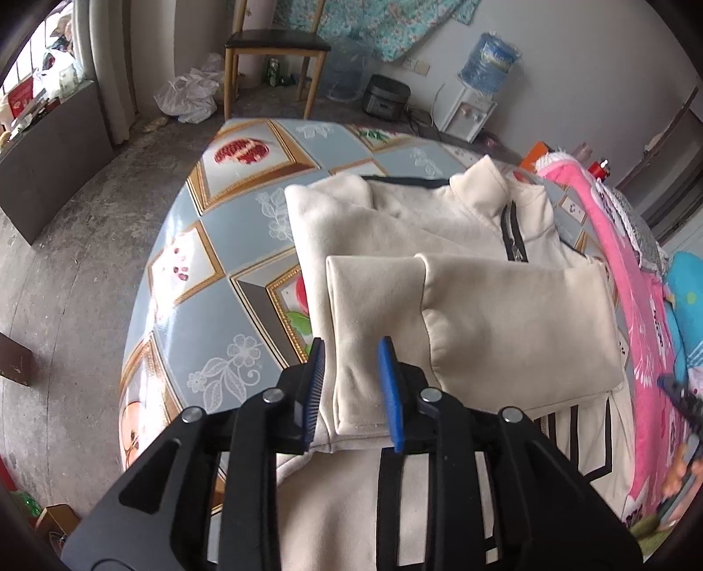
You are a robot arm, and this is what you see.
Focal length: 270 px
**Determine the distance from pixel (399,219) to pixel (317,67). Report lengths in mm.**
About 974 mm, straight-line.

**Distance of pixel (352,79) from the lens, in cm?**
Depth: 121.8 cm.

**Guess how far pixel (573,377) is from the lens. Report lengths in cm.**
Depth: 21.1 cm.

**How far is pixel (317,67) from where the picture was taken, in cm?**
Around 80.8 cm.

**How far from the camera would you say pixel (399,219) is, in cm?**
Depth: 24.3 cm.

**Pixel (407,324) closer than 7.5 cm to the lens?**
nope

